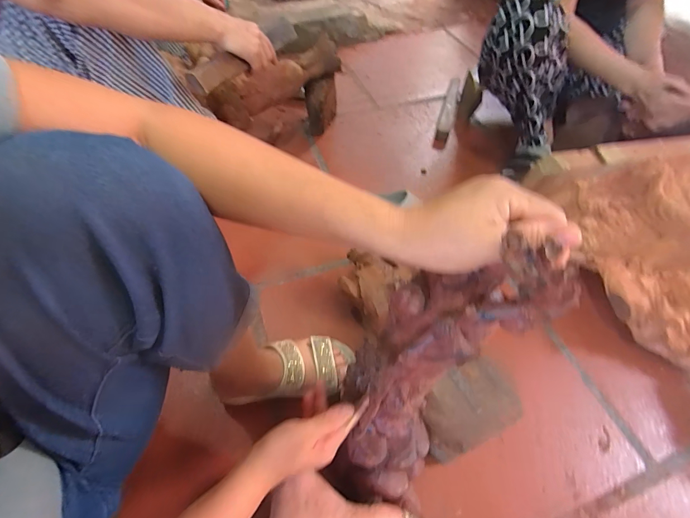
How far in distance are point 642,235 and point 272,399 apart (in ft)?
2.276

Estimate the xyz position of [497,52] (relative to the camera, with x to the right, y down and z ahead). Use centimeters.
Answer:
(26.3, -35.8, 58.8)

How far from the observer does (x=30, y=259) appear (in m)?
0.165

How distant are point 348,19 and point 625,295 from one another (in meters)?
1.203

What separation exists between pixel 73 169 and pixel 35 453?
253 millimetres

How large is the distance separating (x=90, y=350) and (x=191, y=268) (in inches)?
2.89

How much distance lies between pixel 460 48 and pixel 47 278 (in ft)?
5.002

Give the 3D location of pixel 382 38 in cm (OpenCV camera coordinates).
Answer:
(14.1, -84.0, 129.4)

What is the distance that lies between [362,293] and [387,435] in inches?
8.75

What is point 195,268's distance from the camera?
223mm

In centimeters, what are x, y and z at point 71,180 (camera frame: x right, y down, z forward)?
(-13.1, -3.8, 16.3)

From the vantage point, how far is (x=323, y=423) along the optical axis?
36.4 cm

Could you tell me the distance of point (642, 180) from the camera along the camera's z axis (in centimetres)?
59.1

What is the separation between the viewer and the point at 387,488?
1.364 feet

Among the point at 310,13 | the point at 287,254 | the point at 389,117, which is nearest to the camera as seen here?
the point at 287,254

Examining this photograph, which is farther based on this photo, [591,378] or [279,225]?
[591,378]

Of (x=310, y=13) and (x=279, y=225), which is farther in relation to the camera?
(x=310, y=13)

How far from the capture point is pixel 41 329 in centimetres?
18.7

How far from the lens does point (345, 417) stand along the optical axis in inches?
14.69

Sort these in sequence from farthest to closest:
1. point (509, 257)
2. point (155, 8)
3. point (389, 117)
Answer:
point (389, 117), point (155, 8), point (509, 257)

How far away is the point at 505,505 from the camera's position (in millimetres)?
483

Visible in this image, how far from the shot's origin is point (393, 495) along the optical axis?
0.417m

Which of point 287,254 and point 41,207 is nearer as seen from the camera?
point 41,207
